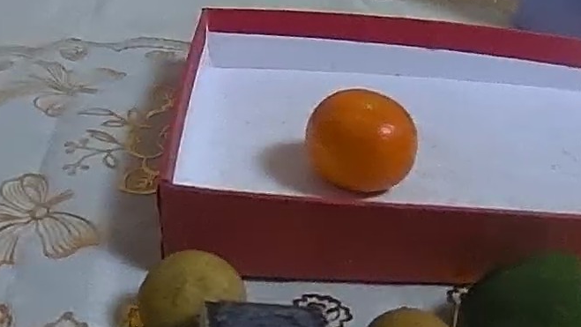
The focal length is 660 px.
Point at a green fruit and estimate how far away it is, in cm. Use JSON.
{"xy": [531, 305], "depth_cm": 18.0}
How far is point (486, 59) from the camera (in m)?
0.360
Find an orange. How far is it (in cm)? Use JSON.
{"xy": [360, 137], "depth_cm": 24.4}
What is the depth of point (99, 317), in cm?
19.1
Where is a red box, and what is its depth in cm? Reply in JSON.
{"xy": [550, 142], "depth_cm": 31.3}
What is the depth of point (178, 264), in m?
0.180
